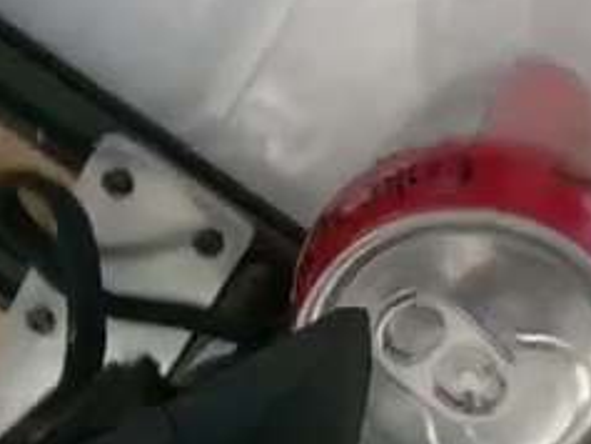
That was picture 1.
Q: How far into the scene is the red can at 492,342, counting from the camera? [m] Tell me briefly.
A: It's 0.112 metres away.
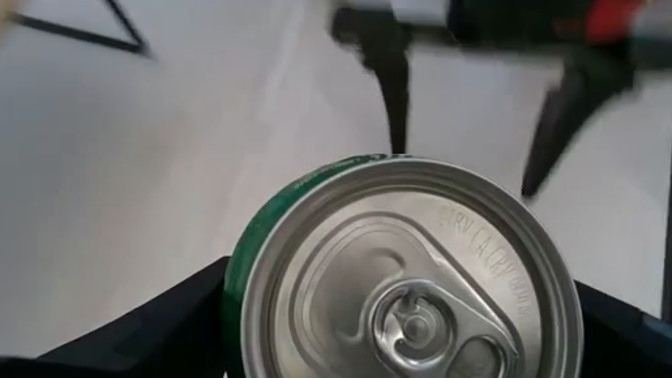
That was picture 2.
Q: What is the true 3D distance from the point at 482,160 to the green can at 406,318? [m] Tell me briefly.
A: Roughly 0.337 metres in a straight line.
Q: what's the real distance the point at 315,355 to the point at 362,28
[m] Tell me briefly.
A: The distance is about 0.190 metres.
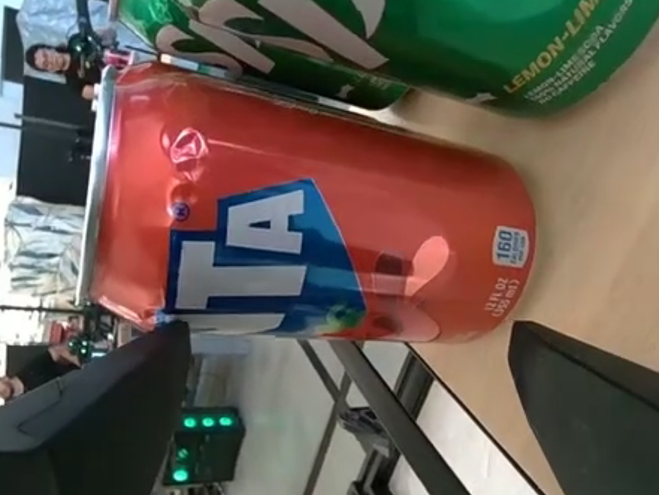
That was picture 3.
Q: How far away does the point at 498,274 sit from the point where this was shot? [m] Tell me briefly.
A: The depth is 0.134 metres.
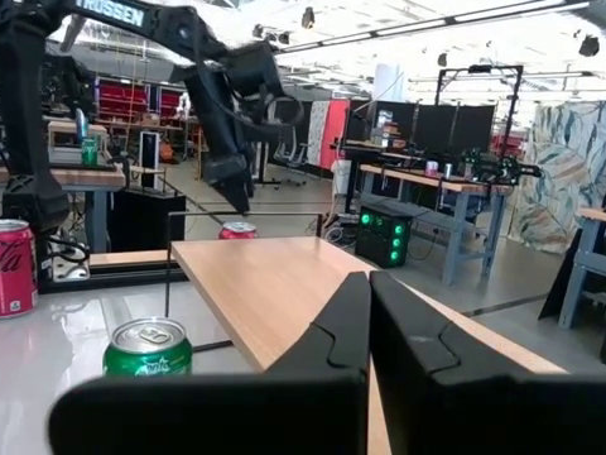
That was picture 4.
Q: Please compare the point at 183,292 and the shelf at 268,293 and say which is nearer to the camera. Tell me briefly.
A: The closer one is the shelf at 268,293.
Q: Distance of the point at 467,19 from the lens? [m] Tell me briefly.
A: The depth is 4.761 metres.
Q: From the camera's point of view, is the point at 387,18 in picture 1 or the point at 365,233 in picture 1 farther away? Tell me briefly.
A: The point at 387,18 in picture 1 is farther.
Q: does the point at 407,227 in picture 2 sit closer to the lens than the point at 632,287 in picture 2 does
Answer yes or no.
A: yes
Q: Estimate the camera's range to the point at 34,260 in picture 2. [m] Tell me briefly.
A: Looks like 0.342 metres.
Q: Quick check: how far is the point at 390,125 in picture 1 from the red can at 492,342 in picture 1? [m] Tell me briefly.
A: That's roughly 0.129 metres.
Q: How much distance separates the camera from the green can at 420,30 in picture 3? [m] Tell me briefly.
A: Depth: 0.106 metres.
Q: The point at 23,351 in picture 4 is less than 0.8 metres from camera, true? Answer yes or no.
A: yes
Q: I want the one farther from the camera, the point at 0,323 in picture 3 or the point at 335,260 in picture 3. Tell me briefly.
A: The point at 0,323 in picture 3, it's more distant.
